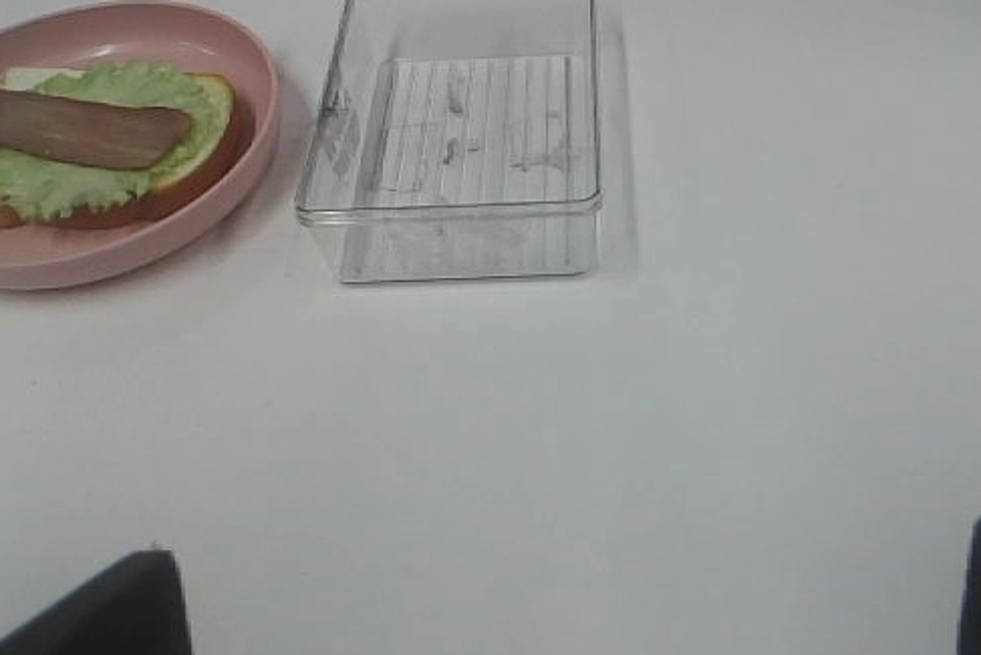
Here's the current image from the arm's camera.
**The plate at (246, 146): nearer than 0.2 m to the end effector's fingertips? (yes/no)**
no

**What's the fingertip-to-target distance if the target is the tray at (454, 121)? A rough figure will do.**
0.44 m

